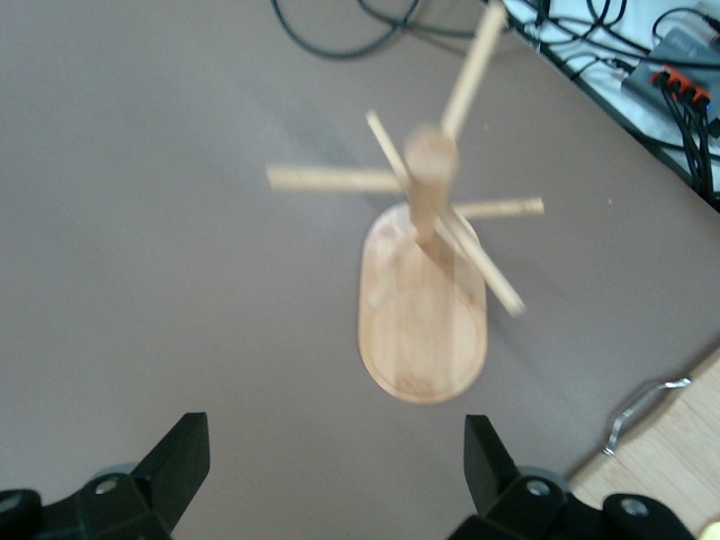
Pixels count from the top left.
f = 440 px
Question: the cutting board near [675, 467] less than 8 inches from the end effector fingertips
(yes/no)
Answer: no

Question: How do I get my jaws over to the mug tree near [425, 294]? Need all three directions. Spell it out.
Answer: three inches right, then one inch up, then thirteen inches forward

